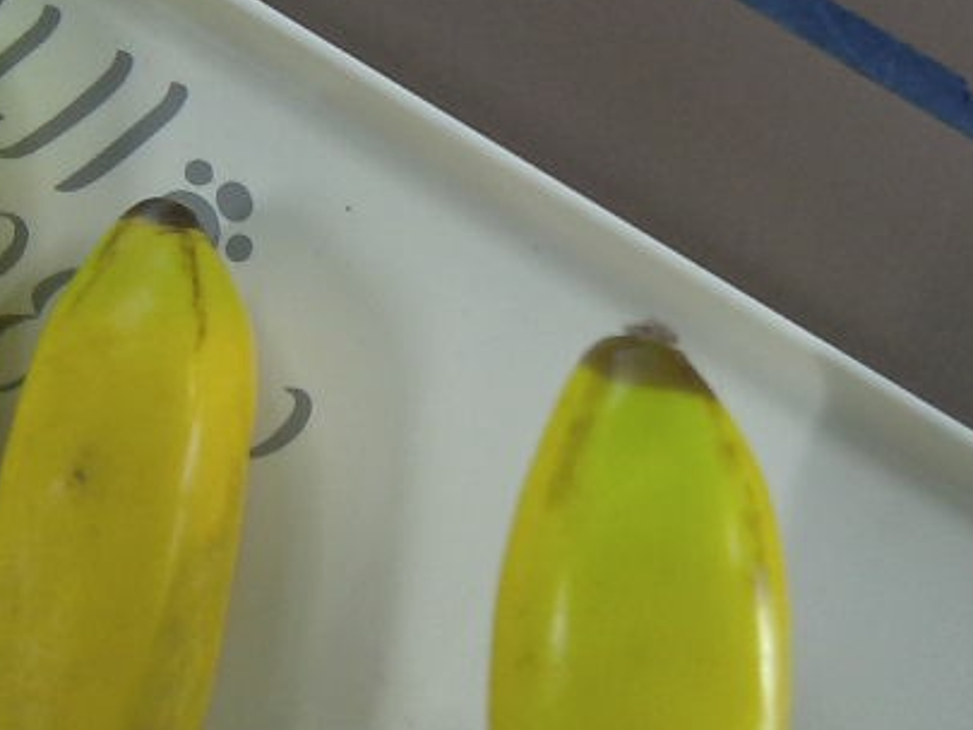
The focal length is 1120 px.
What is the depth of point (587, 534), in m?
0.13
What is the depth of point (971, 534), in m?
0.20
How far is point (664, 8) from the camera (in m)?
0.22
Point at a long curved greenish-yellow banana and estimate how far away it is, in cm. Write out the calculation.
Position in the image: (642, 606)
Endpoints: (508, 549), (779, 549)
Span in the image = 779 - 508 = 271 px
Real span ≈ 3.2 cm
Distance from the camera = focal length * real span / span in the image = 1120 * 3.2 / 271 = 13.2 cm
